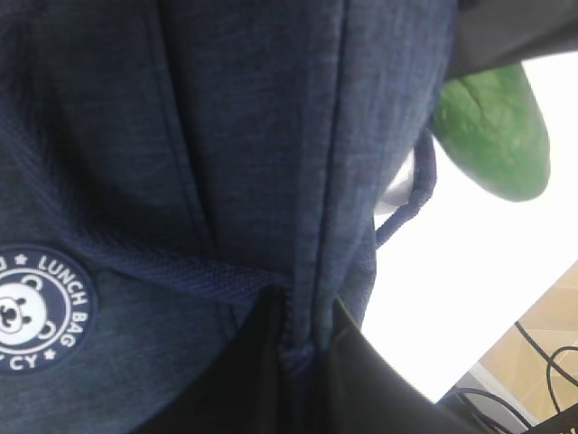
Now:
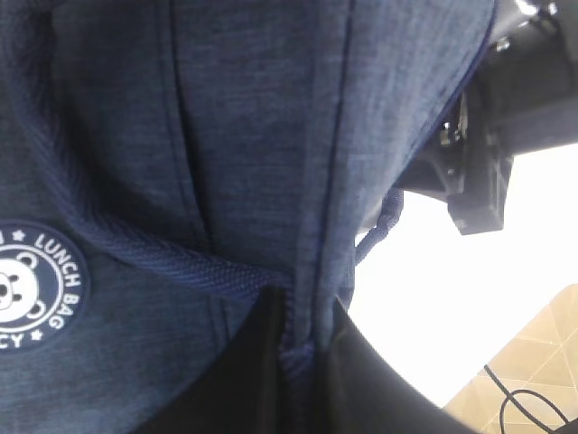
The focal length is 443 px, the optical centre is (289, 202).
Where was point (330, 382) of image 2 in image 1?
on the gripper
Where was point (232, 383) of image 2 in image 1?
on the gripper
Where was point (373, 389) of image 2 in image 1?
on the gripper
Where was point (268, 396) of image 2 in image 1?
on the gripper
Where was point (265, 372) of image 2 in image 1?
on the gripper
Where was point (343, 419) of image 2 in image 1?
on the gripper
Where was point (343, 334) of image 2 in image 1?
on the gripper
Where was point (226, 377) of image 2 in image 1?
on the gripper
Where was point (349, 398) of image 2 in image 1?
on the gripper
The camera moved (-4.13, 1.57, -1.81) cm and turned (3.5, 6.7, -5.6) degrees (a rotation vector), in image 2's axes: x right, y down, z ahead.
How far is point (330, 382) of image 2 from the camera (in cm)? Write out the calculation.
In image 1: it moves with the camera, so can't triangulate
Estimated depth ≈ 7.5 cm
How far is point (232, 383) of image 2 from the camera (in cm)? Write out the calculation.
In image 1: it moves with the camera, so can't triangulate
Estimated depth ≈ 7.5 cm
